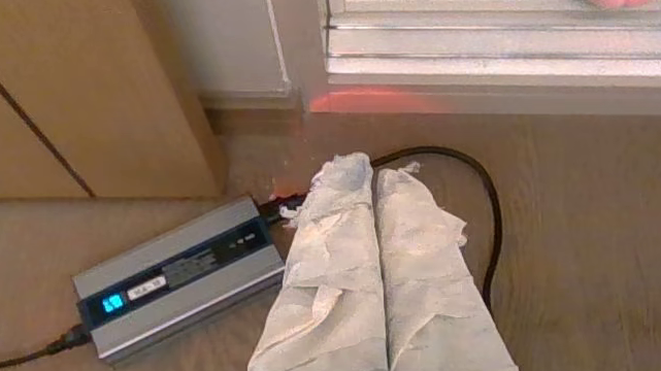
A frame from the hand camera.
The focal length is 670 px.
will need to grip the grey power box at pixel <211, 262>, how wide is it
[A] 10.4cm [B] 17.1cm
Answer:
A
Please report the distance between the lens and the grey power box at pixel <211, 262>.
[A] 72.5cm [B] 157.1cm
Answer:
A
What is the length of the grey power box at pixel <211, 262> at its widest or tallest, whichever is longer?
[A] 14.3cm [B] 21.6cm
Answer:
B
